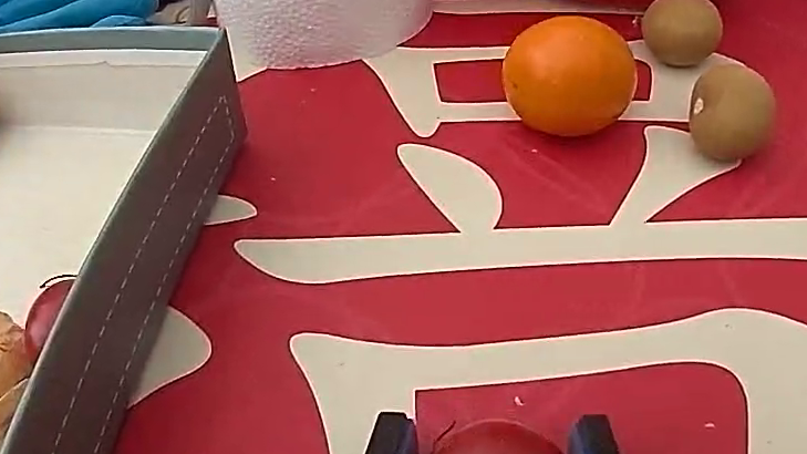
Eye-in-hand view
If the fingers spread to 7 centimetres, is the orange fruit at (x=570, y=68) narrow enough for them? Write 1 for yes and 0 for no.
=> 1
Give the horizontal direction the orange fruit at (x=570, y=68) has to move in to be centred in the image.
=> left
